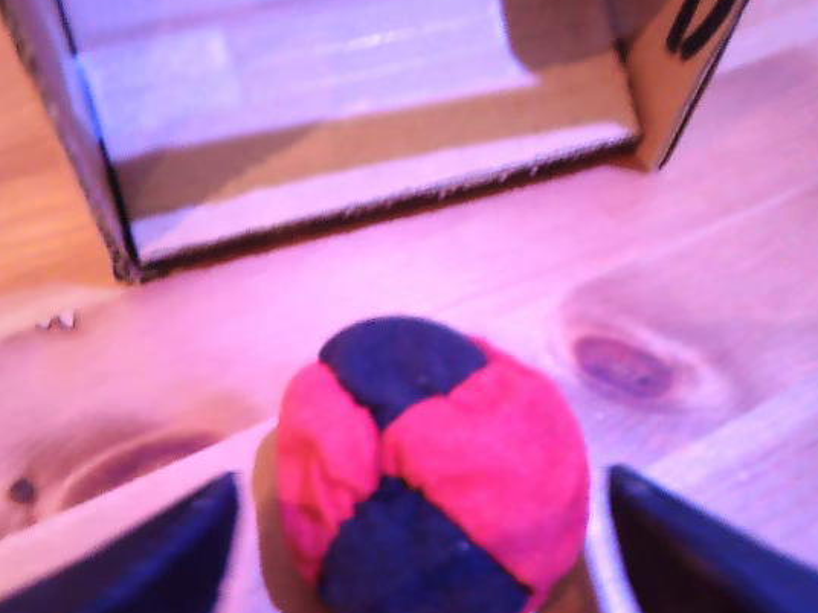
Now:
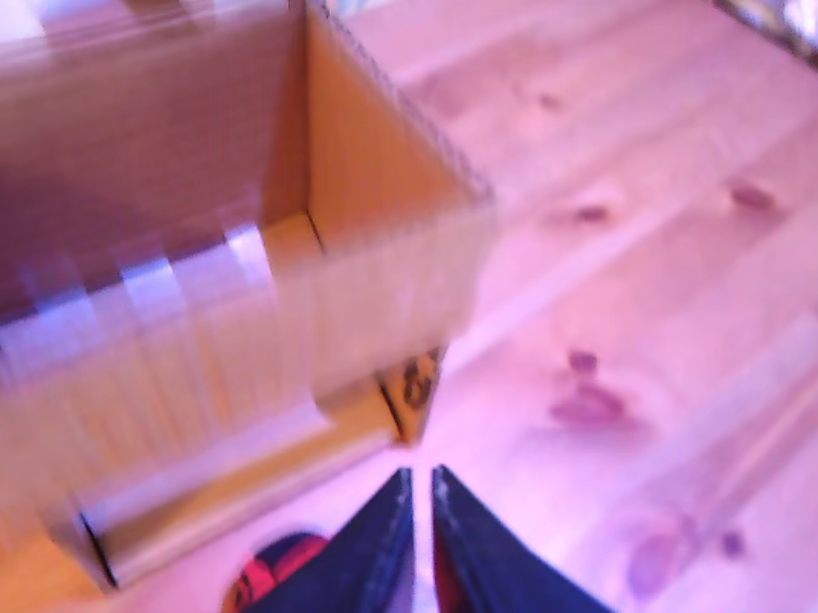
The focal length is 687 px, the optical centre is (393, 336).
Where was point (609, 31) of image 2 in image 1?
out of view
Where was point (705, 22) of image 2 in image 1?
out of view
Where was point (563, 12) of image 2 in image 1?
out of view
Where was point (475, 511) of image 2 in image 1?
on the gripper
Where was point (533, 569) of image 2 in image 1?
on the gripper
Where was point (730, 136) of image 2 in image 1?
out of view
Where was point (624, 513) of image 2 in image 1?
out of view
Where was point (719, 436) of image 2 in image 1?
out of view
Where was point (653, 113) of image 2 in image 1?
out of view
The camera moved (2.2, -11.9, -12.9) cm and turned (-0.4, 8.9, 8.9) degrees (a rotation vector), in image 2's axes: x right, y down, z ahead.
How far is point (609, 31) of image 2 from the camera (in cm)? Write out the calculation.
Same point in image 1: out of view, so can't triangulate
Depth by eye ≈ 53.0 cm
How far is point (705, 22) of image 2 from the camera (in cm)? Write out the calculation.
Same point in image 1: out of view, so can't triangulate
Depth by eye ≈ 55.0 cm
